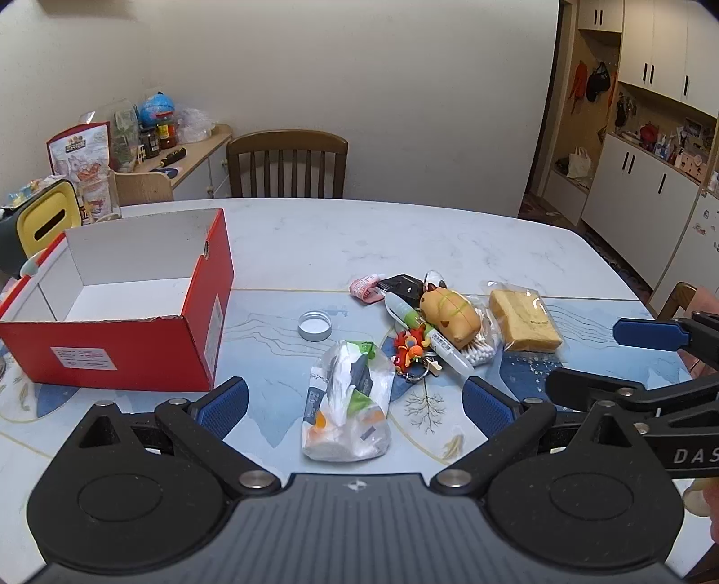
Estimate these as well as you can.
Operator: Give the depth of the bagged yellow sponge seen at <522, 318> relative to the camera. Reply in plain English.
Robot: Depth: 39.9 centimetres.
Operator: If you stretched a string from the open red box seen at <134, 342> straight to the wooden chair seen at <287, 140>, how long would it be? Reply in plain English.
Robot: Around 105.7 centimetres.
Operator: Depth estimate for the yellow animal toy seen at <449, 314>, please. Reply in plain English.
Robot: That's 34.3 centimetres.
Operator: How far is the metal lid seen at <315, 324> from me, looking through this camera? Reply in plain English.
Robot: Around 40.4 centimetres.
Operator: Would you say the white pen seen at <449, 352> is behind the wooden chair seen at <287, 140>, depth-wise, from the camera's view?
Robot: no
Operator: Check which of the point at <306, 196> and the plastic bag seen at <345, 404> is farther from the camera. Reply in plain English.
Robot: The point at <306, 196> is further away.
Operator: Work out how far the open red box seen at <134, 342> is from the camera's viewpoint. Reply in plain English.
Robot: Somewhere near 25.4 centimetres.
Operator: How far away does the marble table seen at <405, 232> sit from the point where this was shot? Reply in plain English.
Robot: That's 60.1 centimetres.
